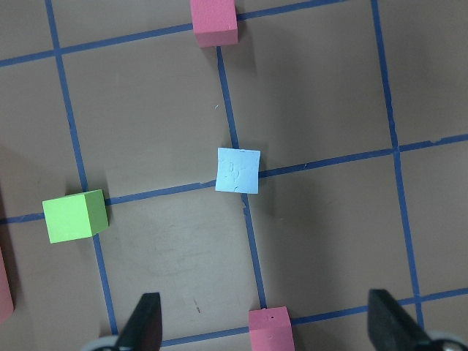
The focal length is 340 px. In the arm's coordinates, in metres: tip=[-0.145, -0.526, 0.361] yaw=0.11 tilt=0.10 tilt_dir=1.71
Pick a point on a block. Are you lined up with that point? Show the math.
Block: at (77, 216)
Spot straight below the gripper: (246, 210)
Gap right in the image ≈ -0.236 m
Gap up in the image ≈ 0.003 m
Image right, in the arm's axes = (cos(yaw), sin(yaw)) = (cos(0.11), sin(0.11)) = (0.994, 0.110)
Image up, in the arm's axes = (-sin(yaw), cos(yaw)) = (-0.110, 0.994)
Move = gap right · image right + gap up · image up = -0.236 · (0.994, 0.110) + 0.003 · (-0.110, 0.994) = (-0.235, -0.023) m
Target = tip + move = (-0.145, -0.526) + (-0.235, -0.023) = (-0.380, -0.549) m
Length of the move = √((-0.235)² + (-0.023)²) = 0.236 m
Lined up (within 0.02 m)? 0.236 ≥ 0.02, so no
